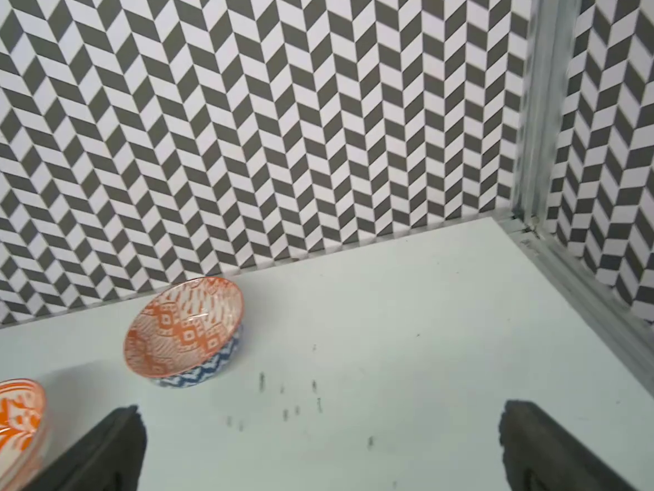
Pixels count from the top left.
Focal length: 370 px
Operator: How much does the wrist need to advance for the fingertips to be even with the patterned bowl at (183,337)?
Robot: ~24.0 centimeters
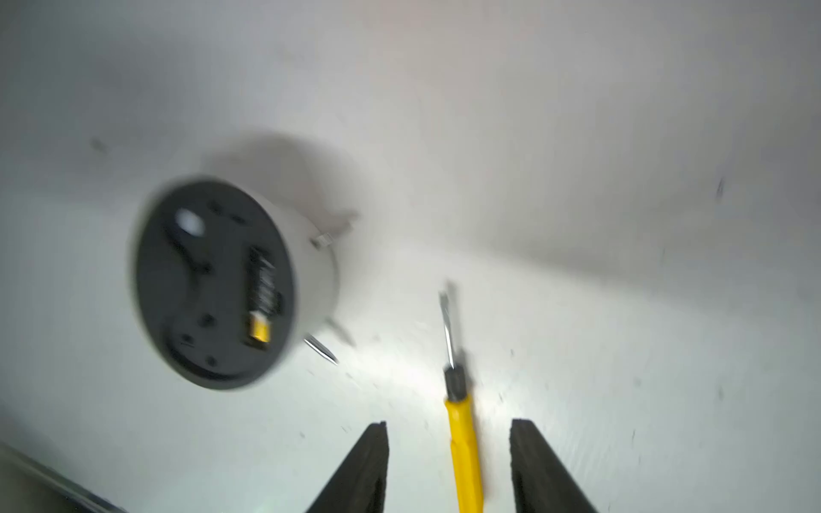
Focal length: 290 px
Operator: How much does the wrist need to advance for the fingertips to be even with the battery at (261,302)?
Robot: ~7.6 centimeters
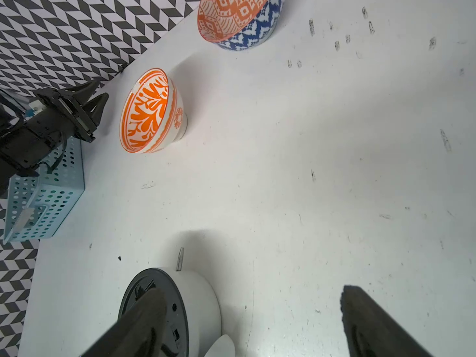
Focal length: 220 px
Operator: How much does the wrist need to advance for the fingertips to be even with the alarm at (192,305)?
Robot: ~6.4 centimeters
